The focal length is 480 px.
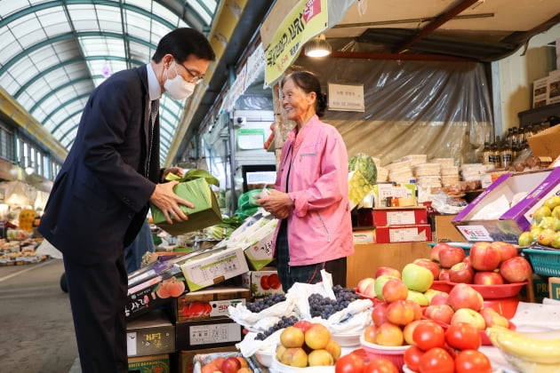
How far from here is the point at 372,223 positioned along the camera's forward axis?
12.6 ft

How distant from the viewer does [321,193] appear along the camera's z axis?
2387mm

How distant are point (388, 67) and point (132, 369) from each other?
13.5 feet

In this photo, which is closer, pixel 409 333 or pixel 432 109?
pixel 409 333

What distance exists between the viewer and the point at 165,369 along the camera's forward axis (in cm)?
287

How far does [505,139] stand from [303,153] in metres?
3.78

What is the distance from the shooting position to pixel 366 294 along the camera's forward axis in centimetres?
177

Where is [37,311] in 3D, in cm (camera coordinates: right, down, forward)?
(-303, 156, 596)

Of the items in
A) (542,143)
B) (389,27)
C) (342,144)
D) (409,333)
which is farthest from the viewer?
(389,27)

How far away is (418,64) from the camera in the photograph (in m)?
5.49

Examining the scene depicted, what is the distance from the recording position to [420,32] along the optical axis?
502cm

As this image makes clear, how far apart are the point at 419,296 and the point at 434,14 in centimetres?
395

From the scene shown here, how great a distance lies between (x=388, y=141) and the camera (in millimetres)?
5414

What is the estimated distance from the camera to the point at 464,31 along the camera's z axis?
523cm

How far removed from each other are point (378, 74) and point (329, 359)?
4.46 meters

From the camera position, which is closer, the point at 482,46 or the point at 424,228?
the point at 424,228

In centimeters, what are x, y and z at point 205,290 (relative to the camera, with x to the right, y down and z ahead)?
(-48, 67, 306)

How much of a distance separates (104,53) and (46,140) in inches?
317

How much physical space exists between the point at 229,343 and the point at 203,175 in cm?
121

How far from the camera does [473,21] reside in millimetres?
4973

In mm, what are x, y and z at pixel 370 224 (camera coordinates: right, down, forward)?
(733, 307, 3863)

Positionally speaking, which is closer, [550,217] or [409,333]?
[409,333]

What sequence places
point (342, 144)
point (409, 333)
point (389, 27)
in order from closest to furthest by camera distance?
point (409, 333), point (342, 144), point (389, 27)
